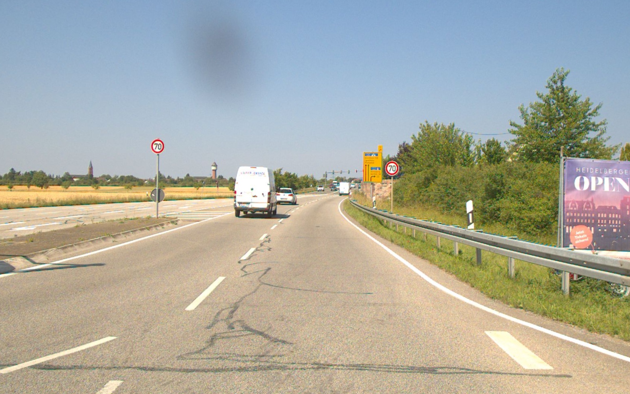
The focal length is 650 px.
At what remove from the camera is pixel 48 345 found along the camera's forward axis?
642cm

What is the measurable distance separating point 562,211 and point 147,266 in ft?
25.3

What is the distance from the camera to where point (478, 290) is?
33.3 ft

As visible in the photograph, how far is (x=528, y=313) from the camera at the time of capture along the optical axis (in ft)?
27.1

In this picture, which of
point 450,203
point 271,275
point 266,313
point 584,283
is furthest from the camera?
point 450,203

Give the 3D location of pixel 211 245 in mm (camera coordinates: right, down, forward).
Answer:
(-2816, 1255, 17862)

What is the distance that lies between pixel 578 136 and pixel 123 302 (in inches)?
959

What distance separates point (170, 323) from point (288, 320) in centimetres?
134

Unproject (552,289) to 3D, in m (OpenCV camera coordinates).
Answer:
(3.75, 1.39, 10.12)

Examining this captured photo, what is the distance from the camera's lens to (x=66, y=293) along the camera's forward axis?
30.6ft

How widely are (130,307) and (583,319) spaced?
5604 mm

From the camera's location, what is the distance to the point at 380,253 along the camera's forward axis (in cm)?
1618

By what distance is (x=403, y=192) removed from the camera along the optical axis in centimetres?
4916

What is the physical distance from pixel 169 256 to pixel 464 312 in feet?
27.1

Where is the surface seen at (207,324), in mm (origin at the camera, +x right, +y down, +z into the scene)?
(-1210, 1369, 7400)

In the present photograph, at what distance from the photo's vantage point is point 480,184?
91.9 ft

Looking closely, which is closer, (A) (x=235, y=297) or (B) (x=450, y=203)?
(A) (x=235, y=297)

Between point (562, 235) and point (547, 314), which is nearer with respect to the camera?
point (547, 314)

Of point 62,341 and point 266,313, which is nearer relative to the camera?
point 62,341

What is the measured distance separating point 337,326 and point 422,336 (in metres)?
0.97

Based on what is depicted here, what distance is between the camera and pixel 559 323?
24.9 ft

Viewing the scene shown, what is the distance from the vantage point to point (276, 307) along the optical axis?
8616 millimetres

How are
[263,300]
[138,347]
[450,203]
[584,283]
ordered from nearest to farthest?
1. [138,347]
2. [263,300]
3. [584,283]
4. [450,203]
